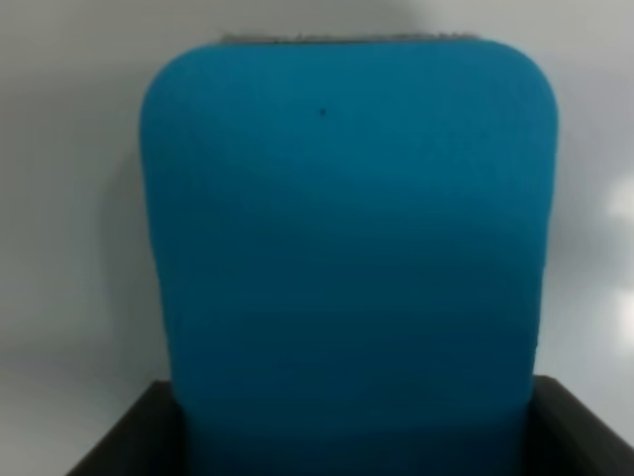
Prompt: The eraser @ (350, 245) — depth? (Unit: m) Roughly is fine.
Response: It's about 0.10 m away.

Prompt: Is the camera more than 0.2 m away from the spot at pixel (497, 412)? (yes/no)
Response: no

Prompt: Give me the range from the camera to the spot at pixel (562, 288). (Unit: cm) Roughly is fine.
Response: Approximately 17 cm.

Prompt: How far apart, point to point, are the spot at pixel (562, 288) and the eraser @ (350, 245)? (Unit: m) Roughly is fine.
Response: About 0.08 m, straight-line.

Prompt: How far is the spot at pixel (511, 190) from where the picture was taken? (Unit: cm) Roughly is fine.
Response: I'd say 10 cm.

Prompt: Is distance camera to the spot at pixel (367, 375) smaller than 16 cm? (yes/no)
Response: yes

